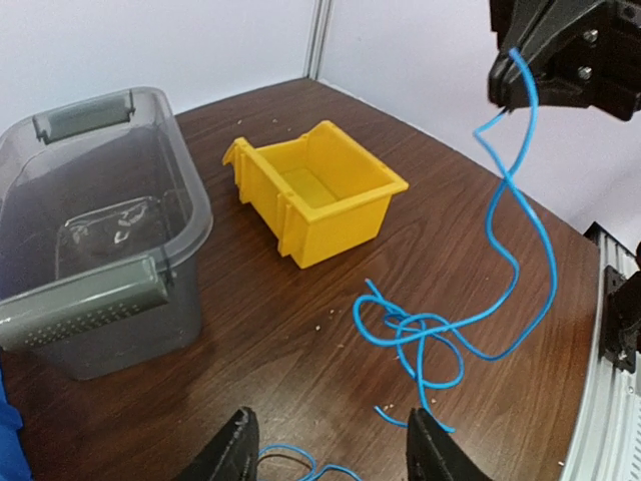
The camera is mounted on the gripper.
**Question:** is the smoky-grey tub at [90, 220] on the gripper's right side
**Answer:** No

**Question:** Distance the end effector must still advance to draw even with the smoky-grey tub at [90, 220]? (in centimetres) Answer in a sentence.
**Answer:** Moving straight along its axis, the tool tip reaches the level of the smoky-grey tub at [90, 220] after 23.8 centimetres.

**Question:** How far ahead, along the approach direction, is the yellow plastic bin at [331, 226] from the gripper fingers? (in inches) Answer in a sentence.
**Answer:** Projected onto the approach axis, the distance from the fingertips to the yellow plastic bin at [331, 226] comes to 8.7 inches.

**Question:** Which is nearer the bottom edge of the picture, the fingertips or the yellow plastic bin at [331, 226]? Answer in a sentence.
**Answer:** The fingertips are nearer the bottom of the picture than the yellow plastic bin at [331, 226].

